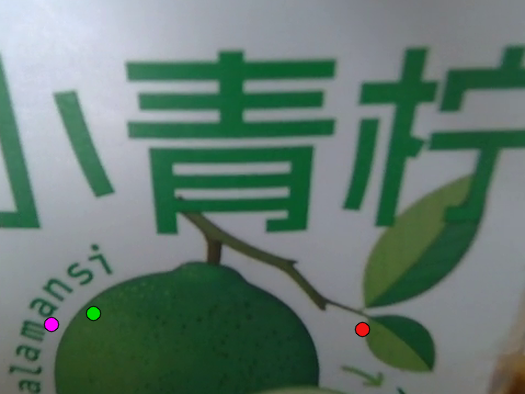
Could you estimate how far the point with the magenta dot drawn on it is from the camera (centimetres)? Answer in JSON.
{"result_cm": 5}

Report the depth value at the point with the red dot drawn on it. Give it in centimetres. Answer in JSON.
{"result_cm": 5}

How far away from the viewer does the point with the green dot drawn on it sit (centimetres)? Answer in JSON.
{"result_cm": 5}

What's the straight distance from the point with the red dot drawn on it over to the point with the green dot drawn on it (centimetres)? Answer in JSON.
{"result_cm": 3}

